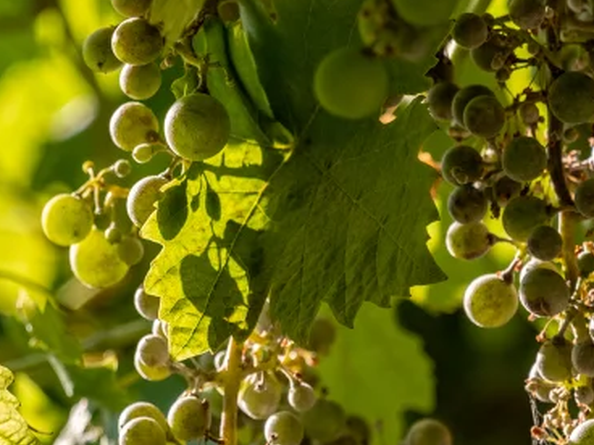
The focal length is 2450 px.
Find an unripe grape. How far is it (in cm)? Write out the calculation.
Location: (351, 84)
Edge pixels: (315, 70), (384, 95)
Span in the image = sqrt((384 - 315)^2 + (95 - 70)^2) = 73 px
True span: about 1.3 cm
Depth = focal length * true span / span in the image = 2450 * 1.3 / 73 = 43.6 cm
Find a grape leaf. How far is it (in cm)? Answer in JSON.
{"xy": [294, 199], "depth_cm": 50.5}
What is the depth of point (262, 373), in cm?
51.1
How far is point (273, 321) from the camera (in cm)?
49.8
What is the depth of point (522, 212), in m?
0.484
